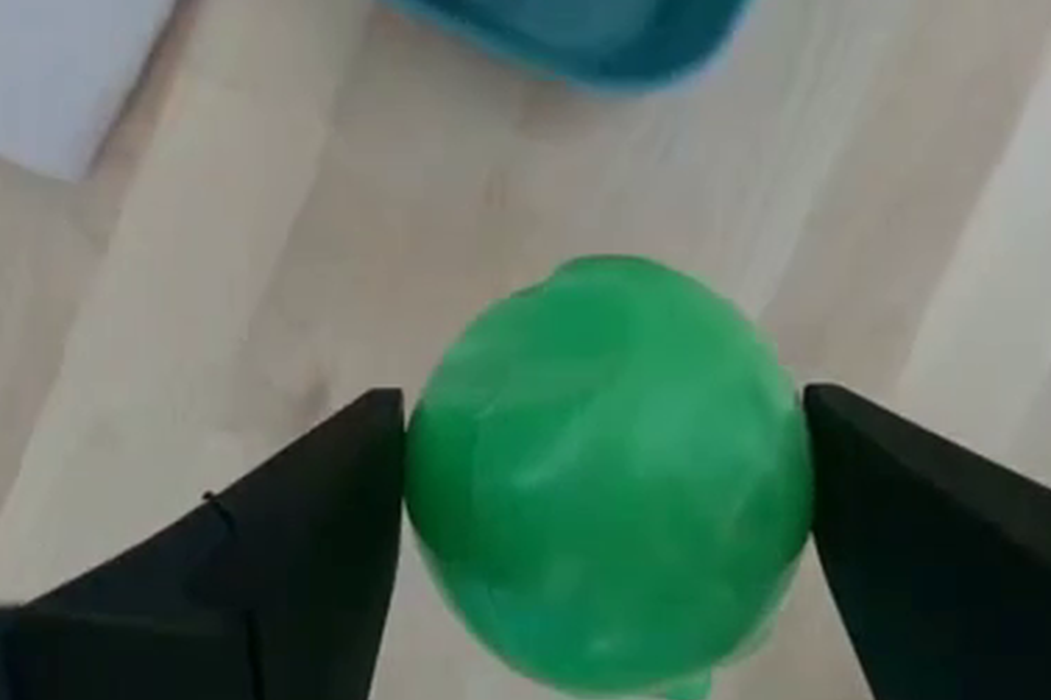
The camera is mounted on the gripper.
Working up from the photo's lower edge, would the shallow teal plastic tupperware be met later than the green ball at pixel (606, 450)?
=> Yes
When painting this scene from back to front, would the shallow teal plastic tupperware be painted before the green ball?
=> Yes
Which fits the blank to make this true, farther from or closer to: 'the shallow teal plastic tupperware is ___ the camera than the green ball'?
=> Farther from
